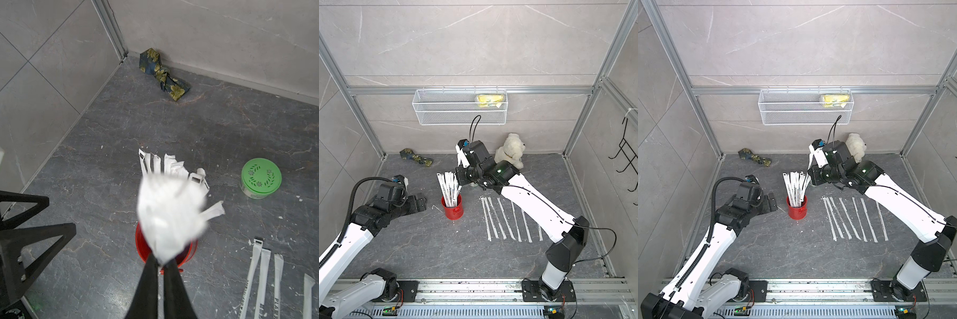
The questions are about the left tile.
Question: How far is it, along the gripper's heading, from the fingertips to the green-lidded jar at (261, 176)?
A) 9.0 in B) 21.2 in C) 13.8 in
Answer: A)

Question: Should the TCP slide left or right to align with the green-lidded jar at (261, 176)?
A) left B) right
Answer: B)

